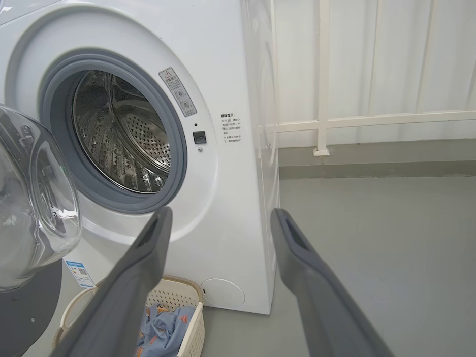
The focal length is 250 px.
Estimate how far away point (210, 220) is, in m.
0.476
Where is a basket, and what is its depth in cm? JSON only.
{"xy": [176, 292], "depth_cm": 57.4}
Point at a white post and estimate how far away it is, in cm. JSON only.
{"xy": [321, 152], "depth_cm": 113.2}
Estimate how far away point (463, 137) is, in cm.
103.9
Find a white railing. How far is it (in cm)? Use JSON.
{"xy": [424, 116], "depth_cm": 94.7}
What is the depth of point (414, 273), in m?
0.621
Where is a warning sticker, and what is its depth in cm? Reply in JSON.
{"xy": [167, 74], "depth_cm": 38.6}
